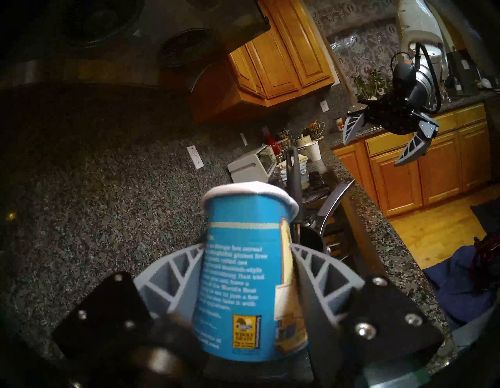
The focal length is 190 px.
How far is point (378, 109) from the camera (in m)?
0.297
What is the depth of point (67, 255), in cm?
33.5
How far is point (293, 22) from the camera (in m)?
1.472
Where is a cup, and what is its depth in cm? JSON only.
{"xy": [247, 318], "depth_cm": 8.3}
